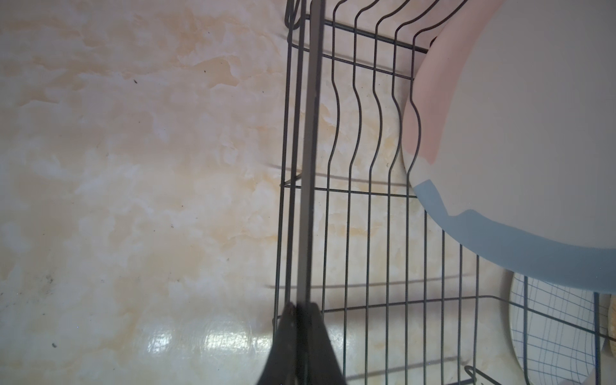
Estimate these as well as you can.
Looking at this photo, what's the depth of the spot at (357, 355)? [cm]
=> The spot at (357, 355) sits about 25.2 centimeters away.
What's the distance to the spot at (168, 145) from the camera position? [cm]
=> Around 20.5 centimeters.
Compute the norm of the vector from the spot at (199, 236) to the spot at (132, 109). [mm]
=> About 126 millimeters apart.
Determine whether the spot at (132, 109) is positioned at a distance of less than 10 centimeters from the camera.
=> no
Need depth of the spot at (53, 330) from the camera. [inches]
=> 7.0 inches, roughly.
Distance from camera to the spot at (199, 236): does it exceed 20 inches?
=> no
